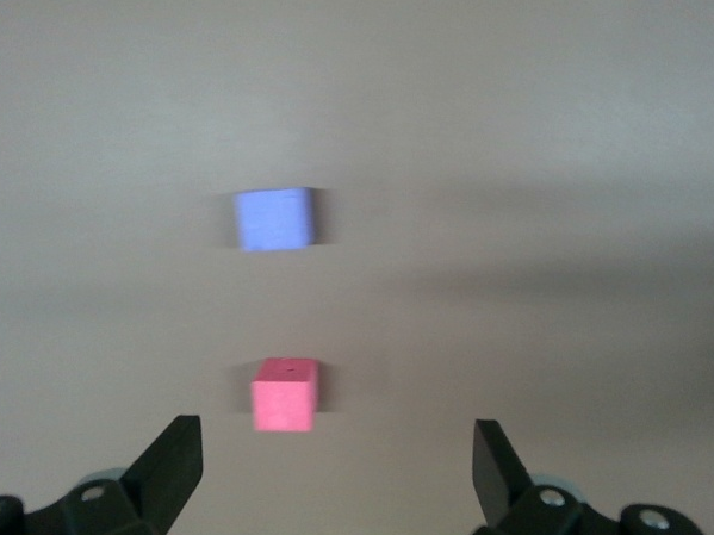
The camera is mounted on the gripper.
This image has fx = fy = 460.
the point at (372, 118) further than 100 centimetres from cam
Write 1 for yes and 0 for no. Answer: 0
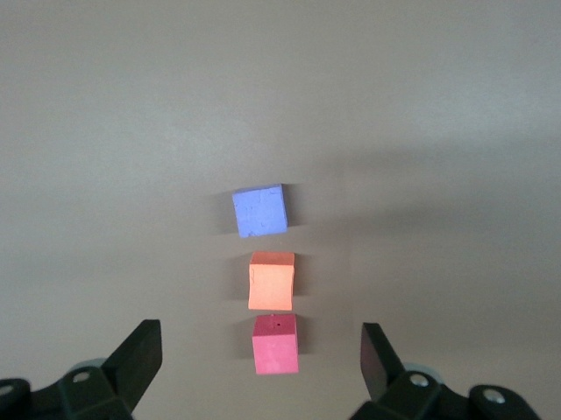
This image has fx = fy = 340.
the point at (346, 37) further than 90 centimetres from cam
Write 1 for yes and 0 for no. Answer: 0
